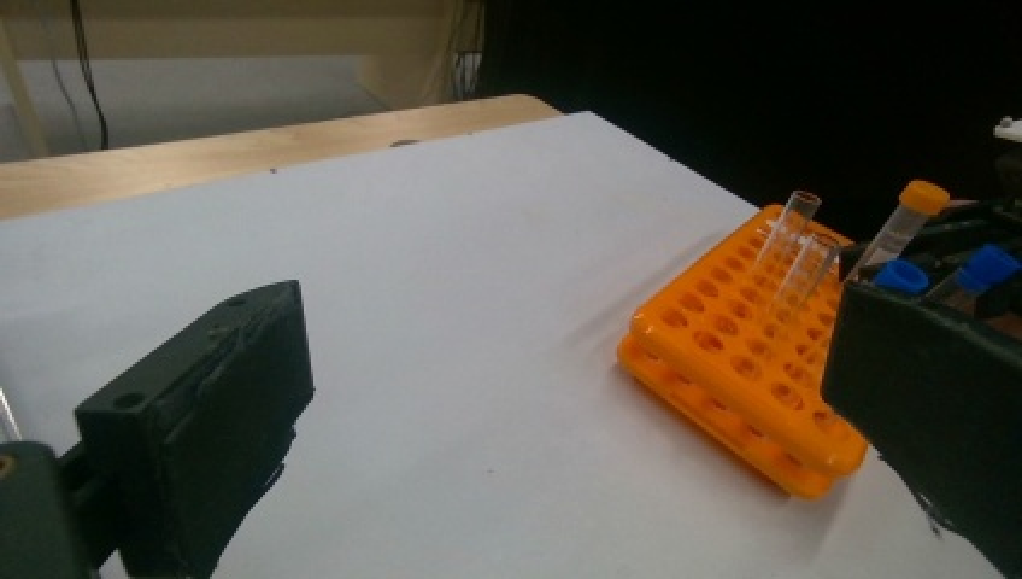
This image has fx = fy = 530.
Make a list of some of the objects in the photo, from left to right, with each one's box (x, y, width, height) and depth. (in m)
1. orange test tube rack: [617, 205, 251, 294], 0.287 m
2. clear glass test tube: [752, 191, 70, 82], 0.284 m
3. clear glass test tube: [766, 232, 75, 94], 0.250 m
4. tube with orange cap: [846, 179, 104, 101], 0.289 m
5. tube with blue cap: [873, 258, 57, 36], 0.219 m
6. tube with blue cap: [926, 244, 96, 70], 0.240 m

